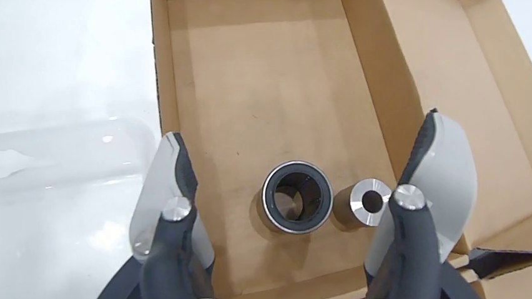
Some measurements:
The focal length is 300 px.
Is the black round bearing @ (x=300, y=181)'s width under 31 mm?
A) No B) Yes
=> A
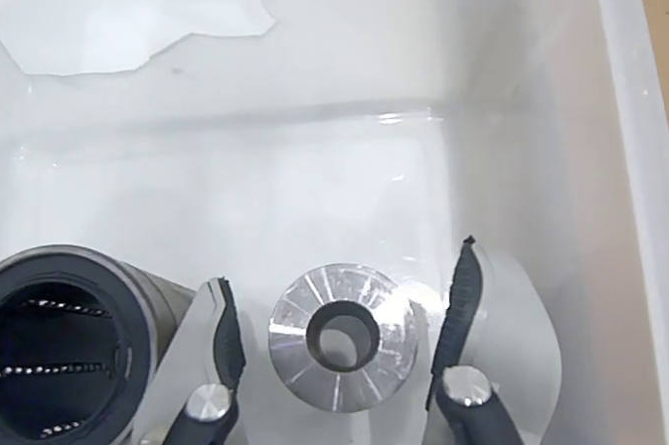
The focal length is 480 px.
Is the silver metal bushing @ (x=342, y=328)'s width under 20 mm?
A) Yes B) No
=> B
